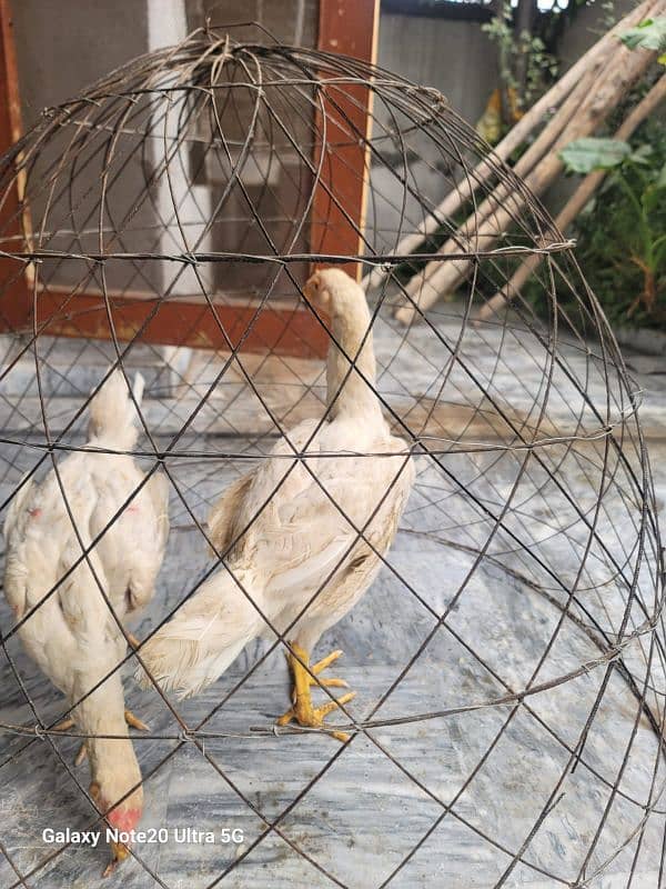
What's the range from the camera to the white chicken near [299, 526], in feet? Answer: 2.6 feet from the camera.
What's the range from the camera to point [31, 7], in feet? Answer: 4.8 feet from the camera.
What's the range from the camera to the green leaf near [594, 155], in feet? Answer: 6.0 feet from the camera.
What's the range from the camera to point [104, 651], in feet? Answer: 2.5 feet from the camera.
